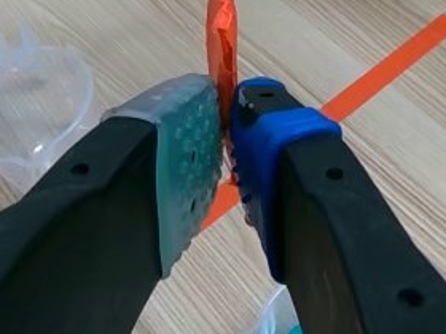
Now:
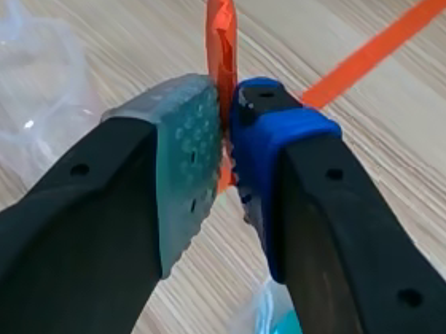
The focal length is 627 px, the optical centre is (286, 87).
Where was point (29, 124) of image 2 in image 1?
[38, 148]
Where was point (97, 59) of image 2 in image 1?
[105, 85]
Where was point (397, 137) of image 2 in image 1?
[396, 164]
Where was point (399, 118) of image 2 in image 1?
[397, 145]
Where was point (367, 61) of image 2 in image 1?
[367, 89]
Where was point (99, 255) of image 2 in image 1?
on the gripper
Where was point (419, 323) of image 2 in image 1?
on the gripper
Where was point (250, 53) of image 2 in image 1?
hidden
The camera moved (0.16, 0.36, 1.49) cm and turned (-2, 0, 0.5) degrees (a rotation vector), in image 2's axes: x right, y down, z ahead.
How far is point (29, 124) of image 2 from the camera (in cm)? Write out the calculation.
Same point in image 1: (38, 148)
Lens distortion: small
Corrected for the turn = (38, 148) rotated by (2, 0, -0.5) degrees = (39, 128)
Shift in x = 39 - 29 = 10 px
Pixels from centre = 39 - 286 = -247 px
Depth = (focal length * move right - pixels from centre * move ahead) / shift = (627 * 0.16 - (-247) * 1.49) / 10 = (100.32 - (-368.03)) / 10 = 468.35 / 10 = 46.8 cm
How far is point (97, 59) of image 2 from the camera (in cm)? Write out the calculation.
Same point in image 1: (105, 85)
Lens distortion: small
Corrected for the turn = (105, 85) rotated by (2, 0, -0.5) degrees = (105, 65)
Shift in x = 105 - 97 = 8 px, too small to triangulate
Depth by eye ~ 50.7 cm
